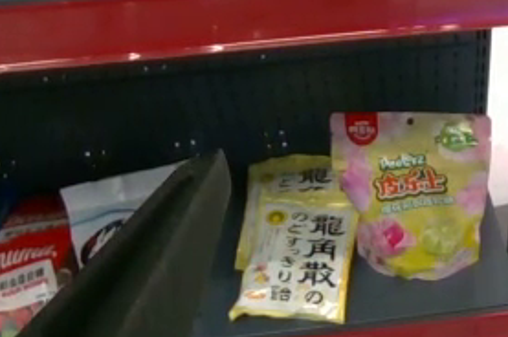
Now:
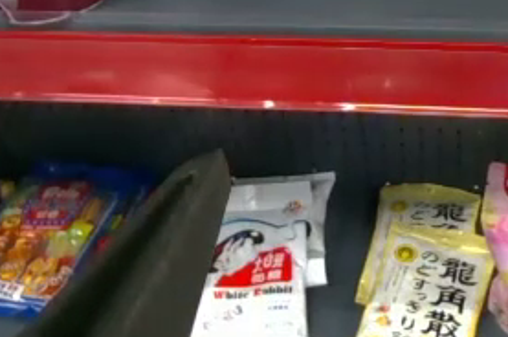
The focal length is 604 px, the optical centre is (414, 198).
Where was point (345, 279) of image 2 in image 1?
[223, 251]
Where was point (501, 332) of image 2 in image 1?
[372, 271]
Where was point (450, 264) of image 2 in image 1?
[318, 220]
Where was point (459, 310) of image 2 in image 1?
[331, 257]
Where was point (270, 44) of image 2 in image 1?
[82, 6]
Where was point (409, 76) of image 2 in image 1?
[212, 18]
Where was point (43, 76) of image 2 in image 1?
out of view
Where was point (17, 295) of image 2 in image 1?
out of view
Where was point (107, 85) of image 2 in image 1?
out of view
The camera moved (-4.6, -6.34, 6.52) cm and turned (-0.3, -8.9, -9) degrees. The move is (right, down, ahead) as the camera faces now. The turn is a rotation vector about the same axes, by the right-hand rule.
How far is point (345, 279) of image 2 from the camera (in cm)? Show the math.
Match in image 1: (223, 251)
Lens distortion: small
Corrected for the turn = (223, 251) rotated by (0.3, 8.9, 9) degrees = (316, 224)
Disparity in y = 224 - 279 = -55 px
Pixels from centre = 224 - 198 = 26 px
Depth = (focal length * move down - pixels from centre * move ahead) / disparity = (604 * (-6.34) - 26 * 6.52) / (-55) = (-3829.36 - 169.52) / (-55) = -3998.88 / (-55) = 72.7 cm
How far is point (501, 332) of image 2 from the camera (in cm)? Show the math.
Match in image 1: (372, 271)
Lens distortion: small
Corrected for the turn = (372, 271) rotated by (0.3, 8.9, 9) degrees = (455, 268)
Disparity in y = 268 - 332 = -64 px
Pixels from centre = 268 - 198 = 70 px
Depth = (focal length * move down - pixels from centre * move ahead) / disparity = (604 * (-6.34) - 70 * 6.52) / (-64) = (-3829.36 - 456.4) / (-64) = -4285.76 / (-64) = 67.0 cm
